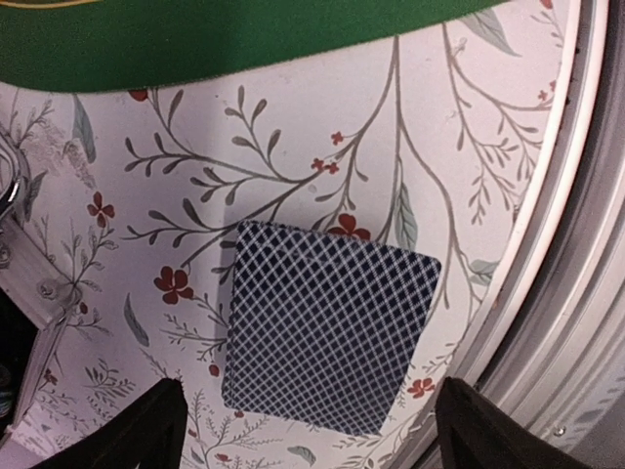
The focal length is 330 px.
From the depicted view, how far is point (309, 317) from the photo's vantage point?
0.11m

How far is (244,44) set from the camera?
9.5 centimetres

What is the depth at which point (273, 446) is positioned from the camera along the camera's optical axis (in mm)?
177

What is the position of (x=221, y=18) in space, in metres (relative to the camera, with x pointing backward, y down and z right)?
(-0.092, -0.070, -0.029)

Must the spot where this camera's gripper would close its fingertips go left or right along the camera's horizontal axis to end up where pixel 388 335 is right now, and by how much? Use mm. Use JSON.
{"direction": "right", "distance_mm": 25}

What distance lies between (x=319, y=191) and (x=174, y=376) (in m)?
0.13

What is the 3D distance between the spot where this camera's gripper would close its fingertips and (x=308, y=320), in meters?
0.03

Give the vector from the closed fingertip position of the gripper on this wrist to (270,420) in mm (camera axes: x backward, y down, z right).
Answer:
(-72, 55, -22)

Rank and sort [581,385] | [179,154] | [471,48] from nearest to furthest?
1. [471,48]
2. [179,154]
3. [581,385]

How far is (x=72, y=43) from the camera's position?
9.5 cm

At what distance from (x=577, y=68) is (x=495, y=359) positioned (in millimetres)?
153

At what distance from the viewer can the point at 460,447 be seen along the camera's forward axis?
0.08 metres

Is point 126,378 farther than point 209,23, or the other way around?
point 126,378

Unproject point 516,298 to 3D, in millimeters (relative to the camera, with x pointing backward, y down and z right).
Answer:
(-139, 33, 100)

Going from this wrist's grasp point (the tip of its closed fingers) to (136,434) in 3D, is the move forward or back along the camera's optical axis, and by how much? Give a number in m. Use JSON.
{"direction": "back", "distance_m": 0.031}

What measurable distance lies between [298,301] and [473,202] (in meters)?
0.07

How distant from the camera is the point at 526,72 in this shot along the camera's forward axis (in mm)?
93

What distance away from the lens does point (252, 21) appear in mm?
93

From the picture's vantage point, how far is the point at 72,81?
0.10 meters

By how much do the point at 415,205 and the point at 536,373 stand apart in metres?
0.13

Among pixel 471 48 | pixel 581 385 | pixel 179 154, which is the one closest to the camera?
pixel 471 48

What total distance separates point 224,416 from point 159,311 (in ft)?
0.26

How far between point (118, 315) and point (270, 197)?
0.334 ft

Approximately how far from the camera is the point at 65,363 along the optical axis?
0.17 metres

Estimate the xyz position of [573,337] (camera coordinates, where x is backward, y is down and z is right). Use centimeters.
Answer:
(-13.4, 5.8, 14.2)

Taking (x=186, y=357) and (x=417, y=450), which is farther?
(x=417, y=450)
